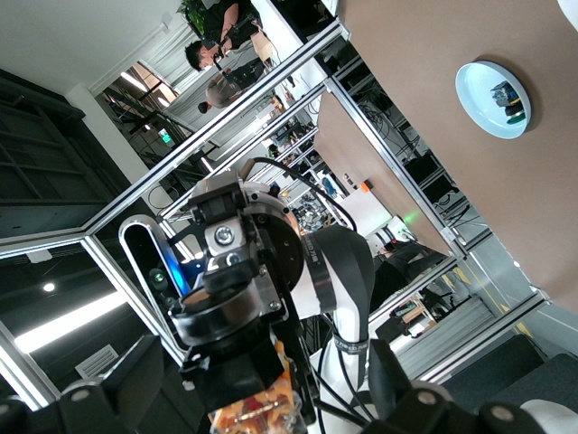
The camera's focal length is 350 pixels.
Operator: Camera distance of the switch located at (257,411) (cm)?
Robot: 13.8 cm
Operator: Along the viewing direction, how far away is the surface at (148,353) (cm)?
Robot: 13.4 cm
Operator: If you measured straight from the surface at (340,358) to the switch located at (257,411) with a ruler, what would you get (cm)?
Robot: 36.8 cm
